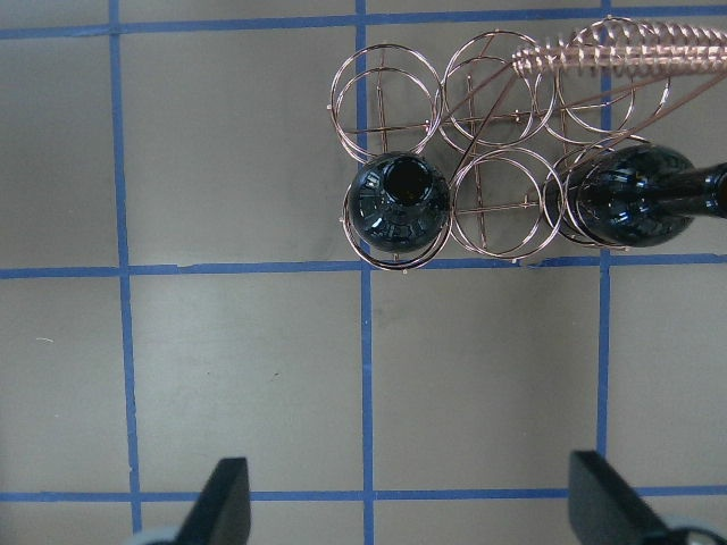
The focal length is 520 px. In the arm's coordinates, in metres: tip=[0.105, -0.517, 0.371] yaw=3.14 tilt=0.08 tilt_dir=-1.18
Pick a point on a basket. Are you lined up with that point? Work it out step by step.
Basket: at (500, 102)
Where the gripper would land: (391, 323)
Gap right in the image ≈ 0.110 m
Gap up in the image ≈ 0.215 m
Image right, in the arm's axes = (cos(yaw), sin(yaw)) = (cos(3.14), sin(3.14)) = (-1.000, 0.002)
Image up, in the arm's axes = (-sin(yaw), cos(yaw)) = (-0.002, -1.000)
Move = gap right × image right + gap up × image up = 0.110 × (-1.000, 0.002) + 0.215 × (-0.002, -1.000) = (-0.110, -0.215) m
Goal = tip + move = (0.105, -0.517) + (-0.110, -0.215) = (-0.005, -0.732) m
Distance to move = √((-0.110)² + (-0.215)²) = 0.242 m
Lined up (within 0.02 m)? 0.242 ≥ 0.02, so no
